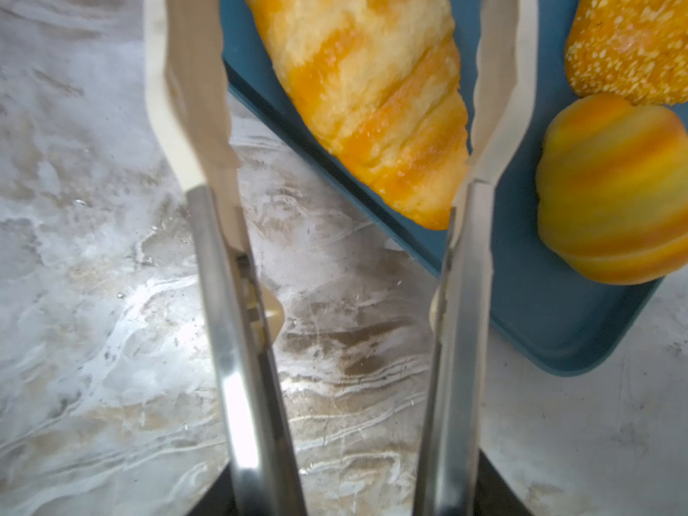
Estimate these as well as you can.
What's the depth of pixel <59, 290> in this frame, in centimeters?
13.2 cm.
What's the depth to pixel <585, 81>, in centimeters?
13.5 cm.
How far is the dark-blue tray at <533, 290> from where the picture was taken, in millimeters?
155 mm.
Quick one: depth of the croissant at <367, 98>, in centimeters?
9.5 cm.
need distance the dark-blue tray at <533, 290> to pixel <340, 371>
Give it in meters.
0.113 m.
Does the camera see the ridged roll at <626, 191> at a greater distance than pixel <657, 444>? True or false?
False.
